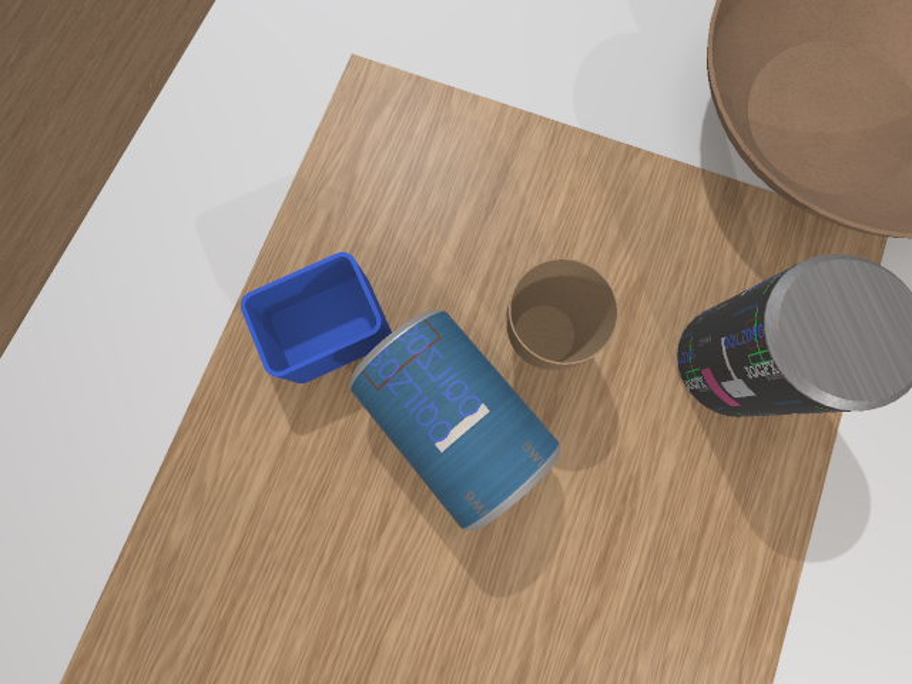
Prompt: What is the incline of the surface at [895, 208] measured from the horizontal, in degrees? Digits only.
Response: 42

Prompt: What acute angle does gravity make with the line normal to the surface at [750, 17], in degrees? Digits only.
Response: 44

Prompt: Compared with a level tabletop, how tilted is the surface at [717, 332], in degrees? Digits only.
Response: 90

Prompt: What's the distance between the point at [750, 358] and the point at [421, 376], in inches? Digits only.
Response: 6.5

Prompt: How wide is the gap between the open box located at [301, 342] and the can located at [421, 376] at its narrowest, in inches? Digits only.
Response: 0.5

